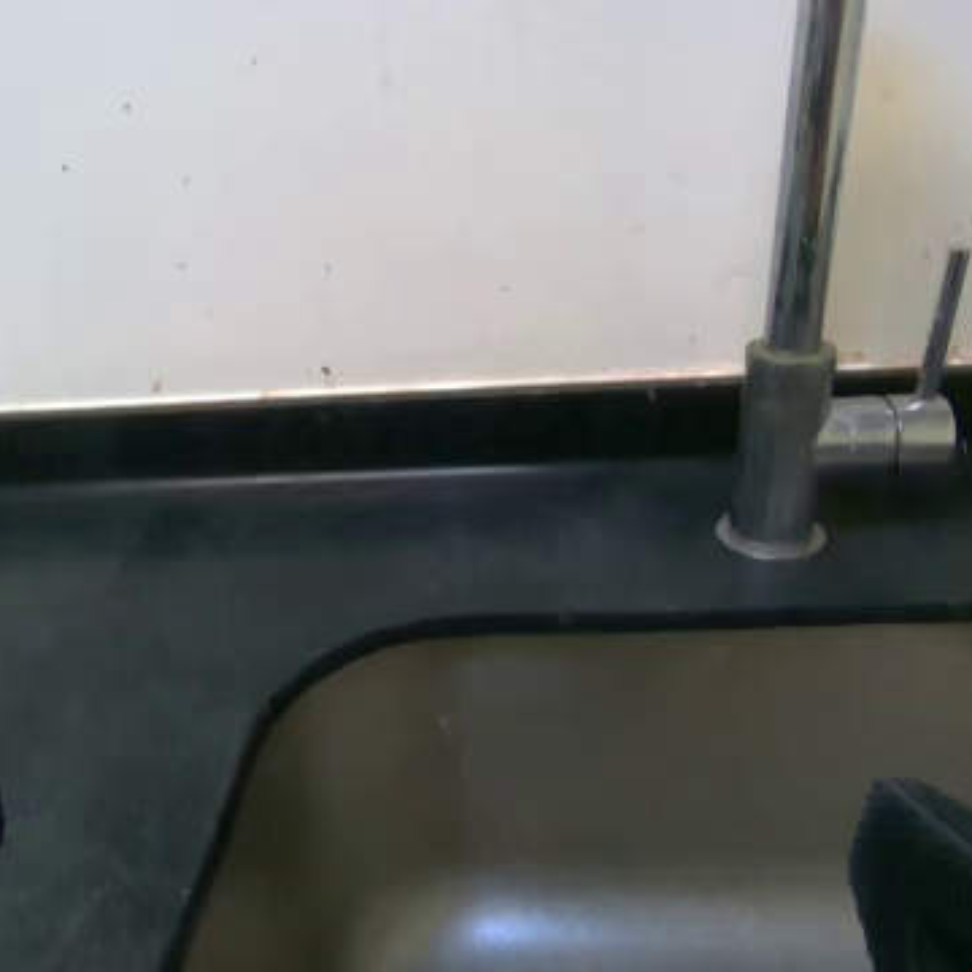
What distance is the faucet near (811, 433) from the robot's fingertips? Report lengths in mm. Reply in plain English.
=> Distance from the claw tips to the faucet near (811, 433) is estimated at 337 millimeters.
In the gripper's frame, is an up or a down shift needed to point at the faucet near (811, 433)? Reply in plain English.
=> To aim directly at the faucet near (811, 433), the end effector must shift, in its own frame, down.
